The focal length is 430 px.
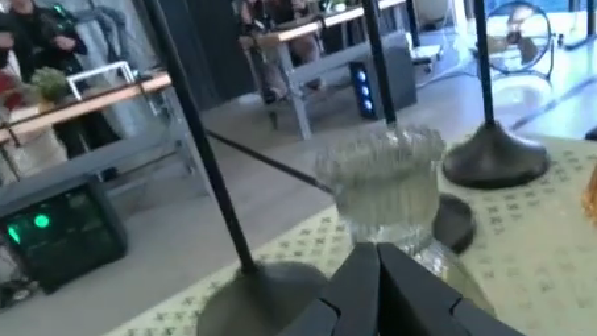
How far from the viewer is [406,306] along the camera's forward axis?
0.072m

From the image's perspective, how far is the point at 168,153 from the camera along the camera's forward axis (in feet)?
10.977

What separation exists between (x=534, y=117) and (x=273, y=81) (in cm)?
227.5

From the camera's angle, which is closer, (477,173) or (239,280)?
(239,280)

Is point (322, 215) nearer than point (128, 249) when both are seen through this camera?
Yes

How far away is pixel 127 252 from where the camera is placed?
260.7cm

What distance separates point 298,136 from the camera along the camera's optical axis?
377.5 centimetres

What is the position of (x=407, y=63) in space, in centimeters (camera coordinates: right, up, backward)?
(93.9, 88.8, -362.2)

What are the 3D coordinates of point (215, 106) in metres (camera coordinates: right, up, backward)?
(-0.922, 0.694, -4.973)

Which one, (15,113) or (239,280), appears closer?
(239,280)

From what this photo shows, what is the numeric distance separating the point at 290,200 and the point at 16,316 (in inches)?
61.49

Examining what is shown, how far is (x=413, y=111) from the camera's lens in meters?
3.566

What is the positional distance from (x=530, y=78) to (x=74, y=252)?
3524mm

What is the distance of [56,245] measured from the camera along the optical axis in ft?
7.764

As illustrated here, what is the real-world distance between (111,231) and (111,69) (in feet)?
3.101

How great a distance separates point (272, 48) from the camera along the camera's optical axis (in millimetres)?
3551

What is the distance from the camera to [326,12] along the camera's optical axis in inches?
140.69
